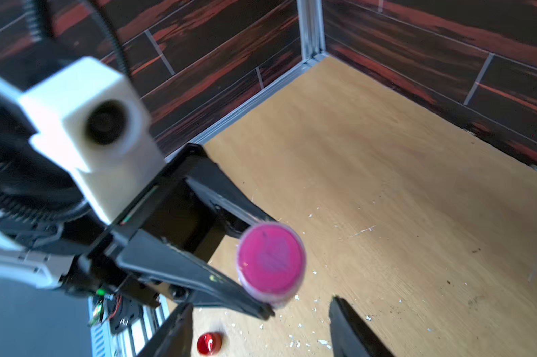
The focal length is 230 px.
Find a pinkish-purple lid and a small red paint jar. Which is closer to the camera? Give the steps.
Pinkish-purple lid: pixel (270, 260), depth ≈ 10.0 cm
Small red paint jar: pixel (210, 342), depth ≈ 39.9 cm
Compare the depths: 10.0 < 39.9
Answer: pinkish-purple lid
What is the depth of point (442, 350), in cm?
32.3
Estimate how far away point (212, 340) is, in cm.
39.5
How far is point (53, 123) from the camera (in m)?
0.079
